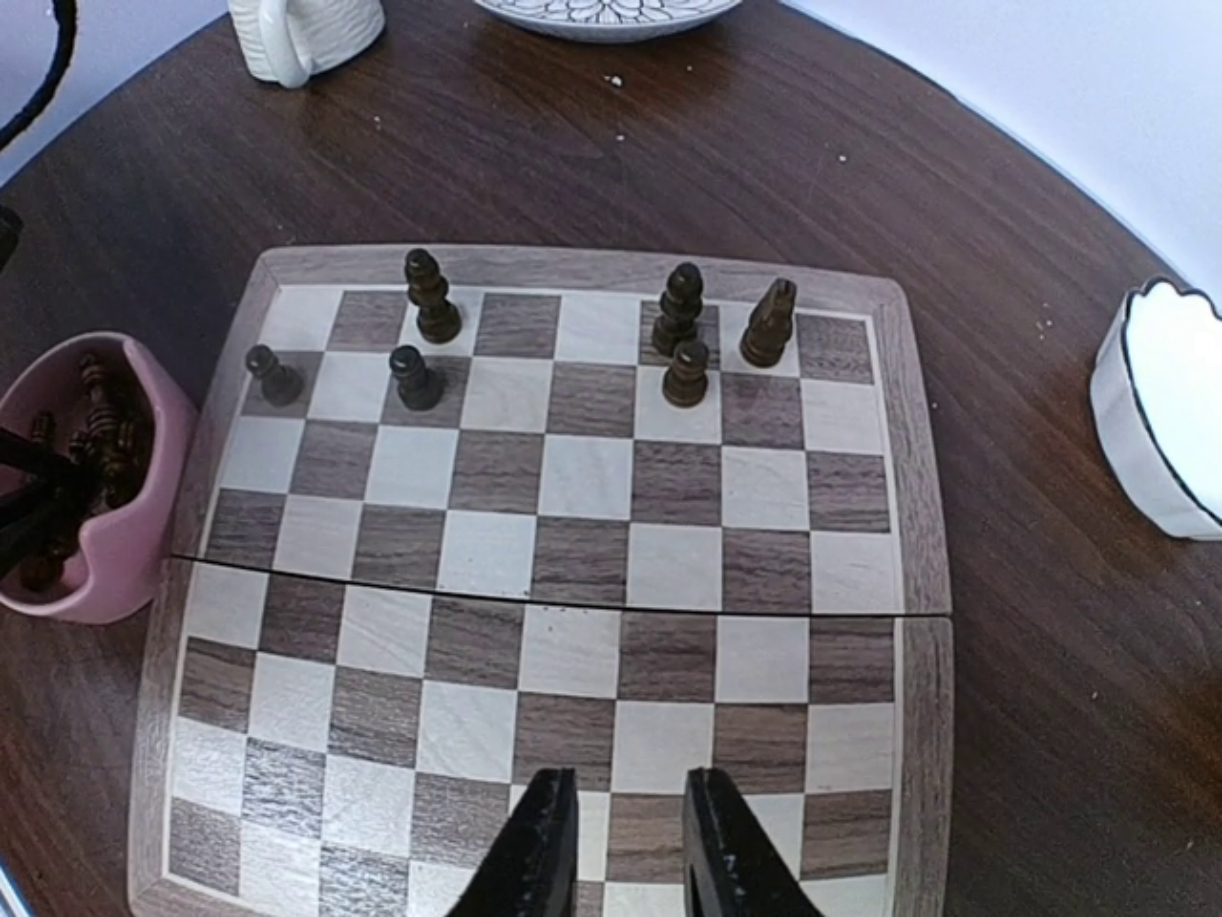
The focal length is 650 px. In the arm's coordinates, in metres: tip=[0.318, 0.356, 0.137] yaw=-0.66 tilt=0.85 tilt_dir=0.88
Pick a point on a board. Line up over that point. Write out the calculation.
Board: at (558, 568)
Spot straight below the gripper: (622, 769)
Offset right in the picture ≈ -0.020 m
Offset up in the picture ≈ 0.064 m
Picture right, in the arm's axes = (cos(yaw), sin(yaw)) = (cos(-0.66), sin(-0.66)) = (0.790, -0.613)
Picture up, in the arm's axes = (-sin(yaw), cos(yaw)) = (0.613, 0.790)
Move = offset right × picture right + offset up × picture up = -0.020 × (0.790, -0.613) + 0.064 × (0.613, 0.790) = (0.023, 0.063) m
Target = tip + move = (0.318, 0.356) + (0.023, 0.063) = (0.341, 0.419) m
Length of the move = √(0.023² + 0.063²) = 0.067 m
Already lined up (within 0.02 m)? 0.067 ≥ 0.02, so no
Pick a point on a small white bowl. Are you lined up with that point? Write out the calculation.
Small white bowl: at (1156, 383)
Spot straight below the gripper: (622, 769)
Offset right in the picture ≈ 0.289 m
Offset up in the picture ≈ 0.152 m
Picture right, in the arm's axes = (cos(yaw), sin(yaw)) = (cos(-0.66), sin(-0.66)) = (0.790, -0.613)
Picture up, in the arm's axes = (-sin(yaw), cos(yaw)) = (0.613, 0.790)
Move = offset right × picture right + offset up × picture up = 0.289 × (0.790, -0.613) + 0.152 × (0.613, 0.790) = (0.321, -0.057) m
Target = tip + move = (0.318, 0.356) + (0.321, -0.057) = (0.639, 0.299) m
Length of the move = √(0.321² + (-0.057)²) = 0.326 m
Lined up (within 0.02 m)? 0.326 ≥ 0.02, so no
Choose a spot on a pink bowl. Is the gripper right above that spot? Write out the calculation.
Pink bowl: at (111, 577)
Spot straight below the gripper: (622, 769)
Offset right in the picture ≈ -0.188 m
Offset up in the picture ≈ 0.050 m
Picture right, in the arm's axes = (cos(yaw), sin(yaw)) = (cos(-0.66), sin(-0.66)) = (0.790, -0.613)
Picture up, in the arm's axes = (-sin(yaw), cos(yaw)) = (0.613, 0.790)
Move = offset right × picture right + offset up × picture up = -0.188 × (0.790, -0.613) + 0.050 × (0.613, 0.790) = (-0.118, 0.155) m
Target = tip + move = (0.318, 0.356) + (-0.118, 0.155) = (0.200, 0.511) m
Length of the move = √((-0.118)² + 0.155²) = 0.195 m
Lined up (within 0.02 m)? 0.195 ≥ 0.02, so no
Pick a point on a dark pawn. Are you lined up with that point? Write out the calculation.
Dark pawn: at (440, 319)
Spot straight below the gripper: (622, 769)
Offset right in the picture ≈ -0.065 m
Offset up in the picture ≈ 0.152 m
Picture right, in the arm's axes = (cos(yaw), sin(yaw)) = (cos(-0.66), sin(-0.66)) = (0.790, -0.613)
Picture up, in the arm's axes = (-sin(yaw), cos(yaw)) = (0.613, 0.790)
Move = offset right × picture right + offset up × picture up = -0.065 × (0.790, -0.613) + 0.152 × (0.613, 0.790) = (0.042, 0.160) m
Target = tip + move = (0.318, 0.356) + (0.042, 0.160) = (0.360, 0.516) m
Length of the move = √(0.042² + 0.160²) = 0.165 m
Lined up (within 0.02 m)? 0.165 ≥ 0.02, so no
